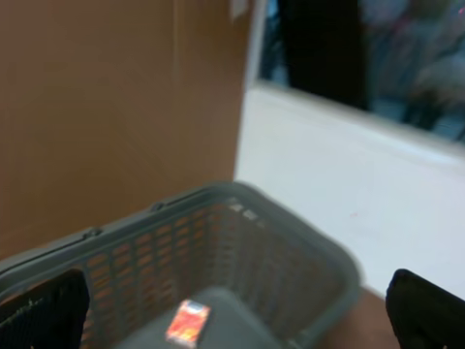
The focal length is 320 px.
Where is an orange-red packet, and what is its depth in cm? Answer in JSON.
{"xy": [185, 329], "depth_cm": 55.1}
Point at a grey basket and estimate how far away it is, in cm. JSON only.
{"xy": [215, 248], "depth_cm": 61.6}
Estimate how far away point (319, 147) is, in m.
0.726
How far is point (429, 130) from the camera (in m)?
0.607
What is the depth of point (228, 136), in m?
0.843
